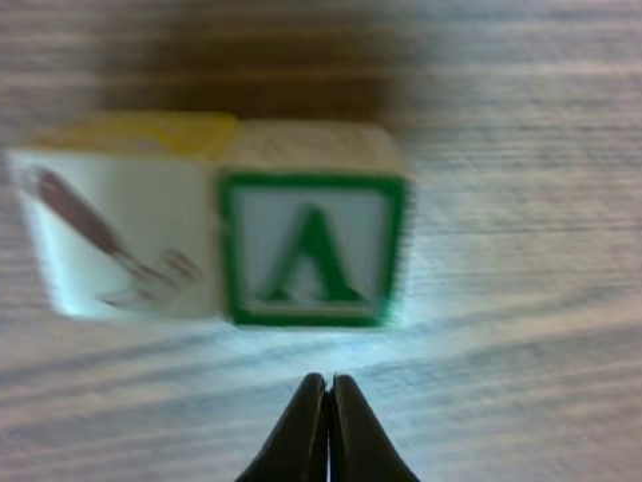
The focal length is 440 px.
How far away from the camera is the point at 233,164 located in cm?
6.6

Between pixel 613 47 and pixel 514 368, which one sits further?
pixel 514 368

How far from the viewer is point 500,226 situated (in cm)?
10.3

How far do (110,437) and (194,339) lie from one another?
50 millimetres

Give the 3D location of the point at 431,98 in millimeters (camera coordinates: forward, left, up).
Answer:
(89, -23, 30)

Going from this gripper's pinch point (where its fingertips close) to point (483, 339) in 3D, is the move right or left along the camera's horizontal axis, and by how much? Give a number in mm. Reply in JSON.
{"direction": "right", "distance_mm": 44}

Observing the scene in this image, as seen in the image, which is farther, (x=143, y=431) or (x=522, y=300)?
(x=143, y=431)

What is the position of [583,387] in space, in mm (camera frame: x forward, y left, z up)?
(128, -79, -44)

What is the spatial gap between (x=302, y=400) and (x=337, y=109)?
58 millimetres

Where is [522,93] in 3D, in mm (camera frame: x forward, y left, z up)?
(89, -42, 31)

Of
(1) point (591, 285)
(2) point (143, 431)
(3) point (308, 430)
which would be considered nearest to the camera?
(3) point (308, 430)

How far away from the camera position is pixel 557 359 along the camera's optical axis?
12.3cm

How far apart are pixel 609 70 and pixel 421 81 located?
3.8cm

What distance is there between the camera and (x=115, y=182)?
6.6cm

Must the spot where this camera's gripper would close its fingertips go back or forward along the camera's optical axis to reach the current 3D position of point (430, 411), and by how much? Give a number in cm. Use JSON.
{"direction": "forward", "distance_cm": 3.7}

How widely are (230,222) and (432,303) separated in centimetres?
6.5

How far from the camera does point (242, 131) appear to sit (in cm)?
8.3

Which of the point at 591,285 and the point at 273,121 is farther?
the point at 591,285

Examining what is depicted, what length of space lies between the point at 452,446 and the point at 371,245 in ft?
0.33

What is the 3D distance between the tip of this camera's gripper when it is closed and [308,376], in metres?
0.008

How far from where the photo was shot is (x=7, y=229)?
0.10 m

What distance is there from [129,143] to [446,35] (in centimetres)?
6.2

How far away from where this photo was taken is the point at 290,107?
0.295 feet

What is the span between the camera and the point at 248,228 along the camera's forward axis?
0.226ft

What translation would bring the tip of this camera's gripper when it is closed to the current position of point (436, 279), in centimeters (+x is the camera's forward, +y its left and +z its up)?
(1.5, -2.8, 2.5)

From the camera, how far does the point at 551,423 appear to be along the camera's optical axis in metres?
0.14

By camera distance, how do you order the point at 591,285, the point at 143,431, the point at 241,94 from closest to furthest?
the point at 241,94, the point at 591,285, the point at 143,431
